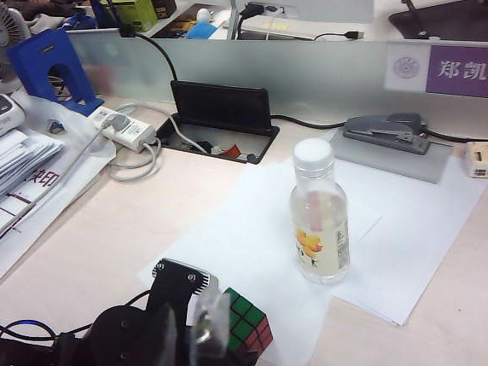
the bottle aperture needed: 5.9cm
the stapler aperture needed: 5.2cm
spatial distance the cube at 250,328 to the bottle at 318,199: 15.6cm
